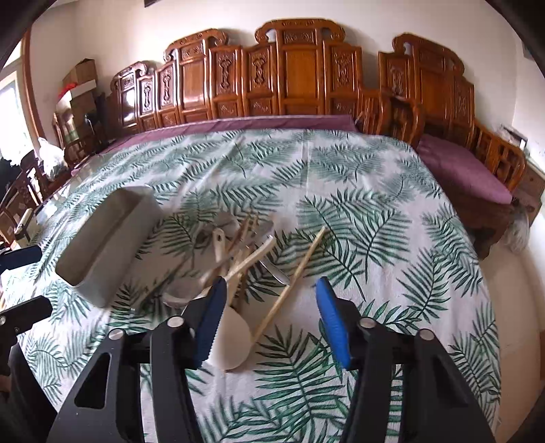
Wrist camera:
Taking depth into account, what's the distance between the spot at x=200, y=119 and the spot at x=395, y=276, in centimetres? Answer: 143.7cm.
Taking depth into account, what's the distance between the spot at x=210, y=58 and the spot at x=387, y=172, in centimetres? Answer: 131.0cm.
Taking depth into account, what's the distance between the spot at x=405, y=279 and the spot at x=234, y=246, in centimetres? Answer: 22.0cm.
